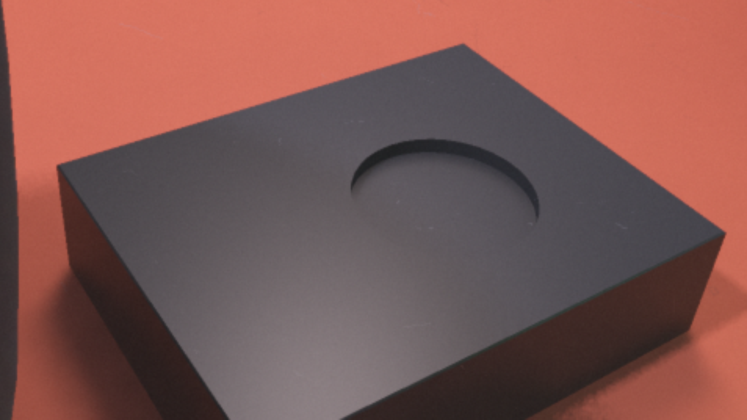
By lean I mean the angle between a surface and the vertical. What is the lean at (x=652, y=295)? Around 0 deg
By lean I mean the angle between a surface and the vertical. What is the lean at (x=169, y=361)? Around 0 deg
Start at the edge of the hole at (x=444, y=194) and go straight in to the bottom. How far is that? Around 0.2 in
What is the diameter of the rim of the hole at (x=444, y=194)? Around 1.9 in
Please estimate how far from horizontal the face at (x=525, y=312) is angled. Around 0 deg
